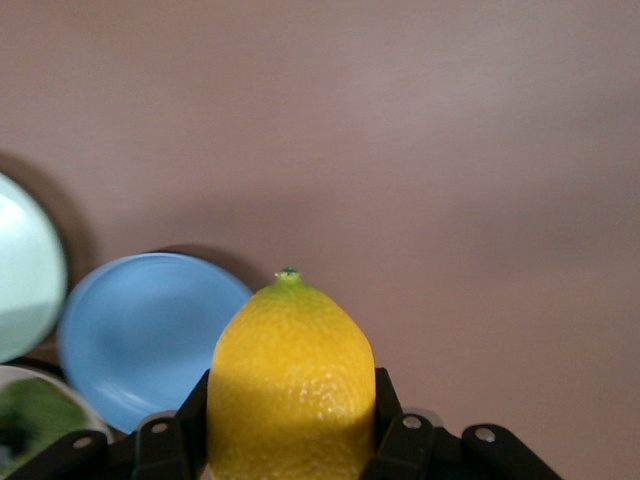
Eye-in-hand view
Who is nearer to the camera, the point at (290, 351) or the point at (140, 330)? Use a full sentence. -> The point at (290, 351) and the point at (140, 330) differ in depth, and the closer of them is the point at (290, 351).
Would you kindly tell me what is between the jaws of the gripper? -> A yellow lemon is between the black jaws.
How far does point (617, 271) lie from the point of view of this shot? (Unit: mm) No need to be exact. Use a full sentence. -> As far as I can tell, point (617, 271) is 372 millimeters from the camera.
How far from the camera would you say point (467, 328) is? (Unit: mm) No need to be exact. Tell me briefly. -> Along the camera's viewing axis, point (467, 328) is 385 millimeters out.
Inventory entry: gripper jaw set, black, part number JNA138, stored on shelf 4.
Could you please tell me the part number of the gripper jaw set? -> It is JNA138.
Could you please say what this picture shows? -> It shows a close view of a gripper holding a lemon, with several round dishes to the left on a plain brownish-pink surface.
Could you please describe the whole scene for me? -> A yellow lemon with a greenish tip is held between the black jaws of a gripper, above a plain brownish-pink surface. To the left are a blue plate, part of a pale mint-coloured round dish, and a whitish round dish with something green in it. The dishes cast soft shadows on the surface.
